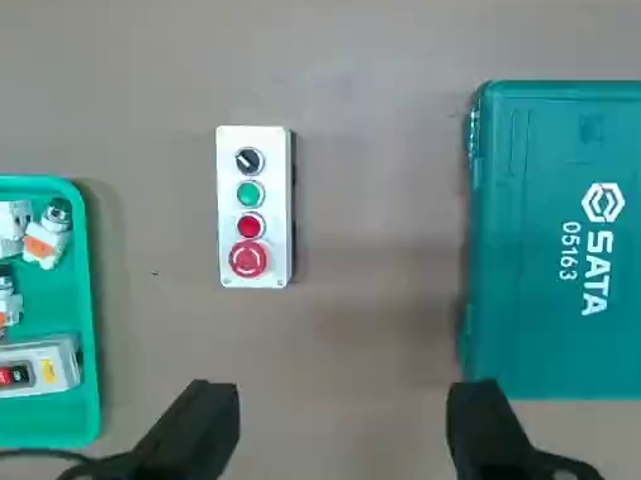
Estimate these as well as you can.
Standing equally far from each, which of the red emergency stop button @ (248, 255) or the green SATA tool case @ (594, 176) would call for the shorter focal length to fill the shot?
The green SATA tool case.
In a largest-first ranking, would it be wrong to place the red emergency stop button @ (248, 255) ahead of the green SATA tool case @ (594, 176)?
Yes.
